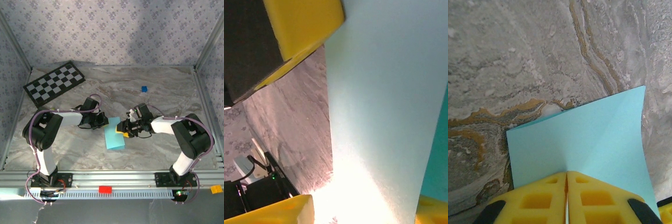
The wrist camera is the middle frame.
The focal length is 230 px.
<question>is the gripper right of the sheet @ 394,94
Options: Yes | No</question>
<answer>No</answer>
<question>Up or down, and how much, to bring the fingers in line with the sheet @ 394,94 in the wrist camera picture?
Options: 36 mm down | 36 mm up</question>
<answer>36 mm up</answer>
